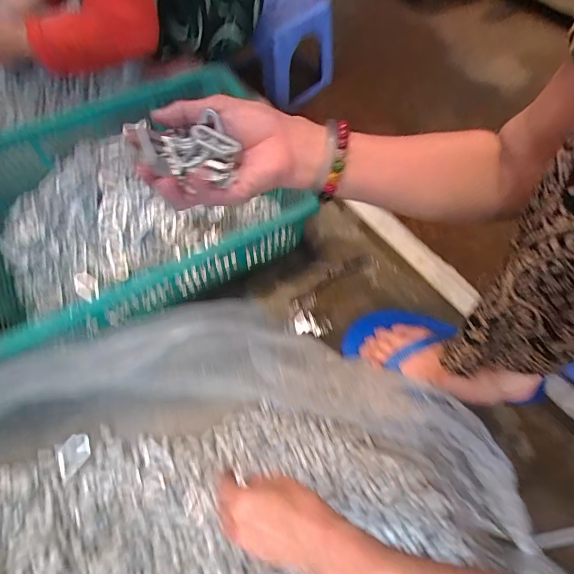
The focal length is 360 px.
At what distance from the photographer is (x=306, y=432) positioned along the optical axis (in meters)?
0.434

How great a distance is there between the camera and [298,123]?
294 millimetres

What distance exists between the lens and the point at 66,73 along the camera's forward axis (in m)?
0.620

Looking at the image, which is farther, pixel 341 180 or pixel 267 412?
pixel 267 412

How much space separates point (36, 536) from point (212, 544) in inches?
6.96

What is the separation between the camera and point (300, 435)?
0.433m

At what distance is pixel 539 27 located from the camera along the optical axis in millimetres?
1127

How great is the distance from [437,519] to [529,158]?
1.239ft

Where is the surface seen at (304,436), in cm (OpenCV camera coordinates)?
(2.1, 18.2, 43.3)

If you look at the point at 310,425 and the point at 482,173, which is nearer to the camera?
the point at 482,173

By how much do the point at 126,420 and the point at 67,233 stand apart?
27.8 cm

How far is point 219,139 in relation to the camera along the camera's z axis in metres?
0.284

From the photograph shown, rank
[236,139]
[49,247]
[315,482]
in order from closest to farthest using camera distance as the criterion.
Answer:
[236,139], [315,482], [49,247]

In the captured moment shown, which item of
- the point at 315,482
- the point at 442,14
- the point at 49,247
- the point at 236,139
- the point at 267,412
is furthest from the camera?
the point at 442,14

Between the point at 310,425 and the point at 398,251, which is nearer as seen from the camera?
the point at 310,425

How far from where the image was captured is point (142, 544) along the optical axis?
0.363 meters

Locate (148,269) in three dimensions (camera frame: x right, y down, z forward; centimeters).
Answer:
(-20.3, -2.6, 52.1)

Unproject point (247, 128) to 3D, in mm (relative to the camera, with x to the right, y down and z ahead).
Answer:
(-31, -127, 285)

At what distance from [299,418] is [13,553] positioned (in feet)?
1.046

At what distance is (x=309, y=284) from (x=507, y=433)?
32.2cm

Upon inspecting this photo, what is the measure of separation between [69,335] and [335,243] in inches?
15.63

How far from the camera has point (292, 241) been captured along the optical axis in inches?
22.38

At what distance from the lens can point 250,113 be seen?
281 mm
